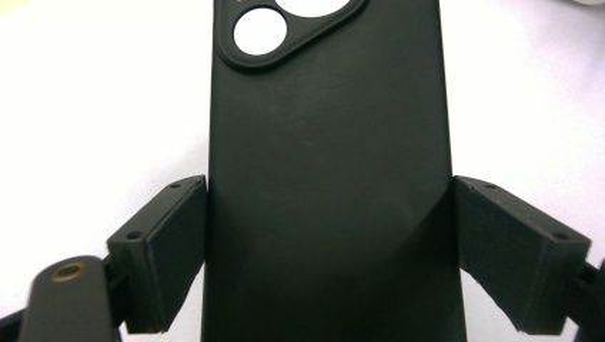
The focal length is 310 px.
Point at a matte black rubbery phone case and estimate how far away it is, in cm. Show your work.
Location: (333, 254)
Edges: (210, 171), (450, 171)
Span in the image = 450 - 210 = 240 px
Physical span ≈ 6.7 cm
Depth = focal length × physical span / span in the image = 310 × 6.7 / 240 = 8.7 cm
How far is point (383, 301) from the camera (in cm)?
8.3
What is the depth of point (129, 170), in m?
0.182
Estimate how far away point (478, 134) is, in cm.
20.1
